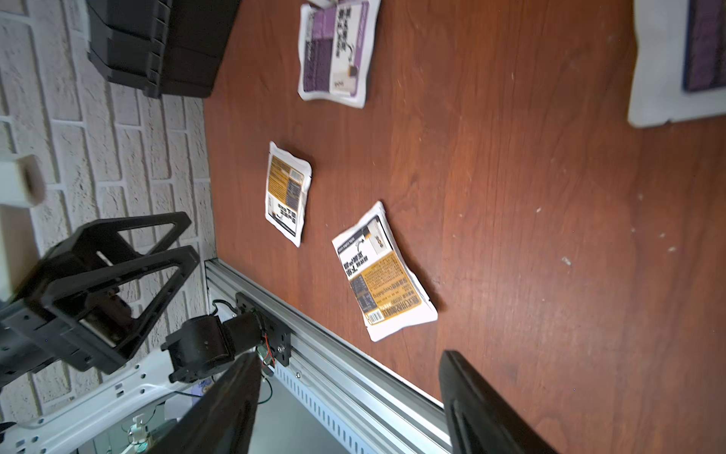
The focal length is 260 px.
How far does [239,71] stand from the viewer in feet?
1.345

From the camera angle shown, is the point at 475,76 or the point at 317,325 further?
the point at 317,325

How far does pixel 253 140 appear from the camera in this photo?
41.4 centimetres

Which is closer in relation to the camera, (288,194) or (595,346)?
(595,346)

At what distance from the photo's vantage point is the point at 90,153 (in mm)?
501

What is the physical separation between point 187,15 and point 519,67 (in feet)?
1.488

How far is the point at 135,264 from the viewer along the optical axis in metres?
0.180

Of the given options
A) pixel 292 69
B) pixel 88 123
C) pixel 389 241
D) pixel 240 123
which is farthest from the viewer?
pixel 88 123

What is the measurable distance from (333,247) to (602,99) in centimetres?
26.8

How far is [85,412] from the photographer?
1.100ft

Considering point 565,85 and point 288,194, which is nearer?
point 565,85

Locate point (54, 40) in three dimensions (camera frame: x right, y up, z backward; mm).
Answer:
(-584, 329, -444)

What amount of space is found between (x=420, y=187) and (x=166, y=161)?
653 mm

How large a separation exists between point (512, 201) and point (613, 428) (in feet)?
0.498

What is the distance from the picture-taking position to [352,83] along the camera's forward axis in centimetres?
26.0

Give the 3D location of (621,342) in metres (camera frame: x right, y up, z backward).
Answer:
(0.162, -0.067, -0.169)

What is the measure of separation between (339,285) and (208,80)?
1.467 feet

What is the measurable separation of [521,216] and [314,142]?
0.238 meters

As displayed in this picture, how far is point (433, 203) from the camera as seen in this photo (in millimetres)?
234

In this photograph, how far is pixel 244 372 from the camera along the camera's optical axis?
3.23 inches

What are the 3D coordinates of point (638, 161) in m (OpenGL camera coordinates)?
(0.156, 0.035, -0.151)

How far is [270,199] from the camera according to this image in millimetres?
390

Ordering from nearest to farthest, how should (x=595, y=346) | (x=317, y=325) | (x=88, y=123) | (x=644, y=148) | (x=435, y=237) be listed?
1. (x=644, y=148)
2. (x=595, y=346)
3. (x=435, y=237)
4. (x=317, y=325)
5. (x=88, y=123)
